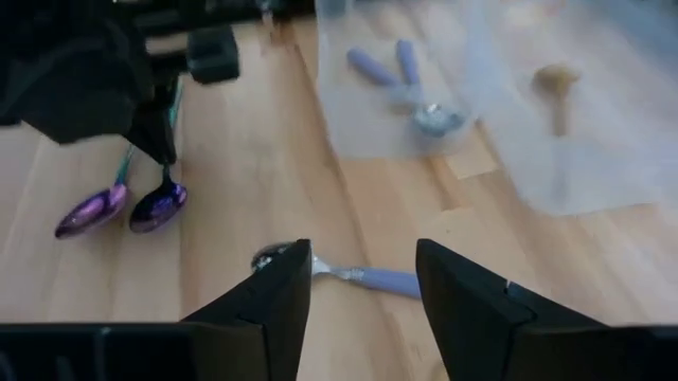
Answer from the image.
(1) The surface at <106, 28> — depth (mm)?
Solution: 183 mm
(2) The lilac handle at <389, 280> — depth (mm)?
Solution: 242 mm
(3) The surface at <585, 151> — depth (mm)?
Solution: 311 mm
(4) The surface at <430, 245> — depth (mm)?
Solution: 101 mm
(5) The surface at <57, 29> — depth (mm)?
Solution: 169 mm
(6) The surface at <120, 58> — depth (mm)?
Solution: 185 mm
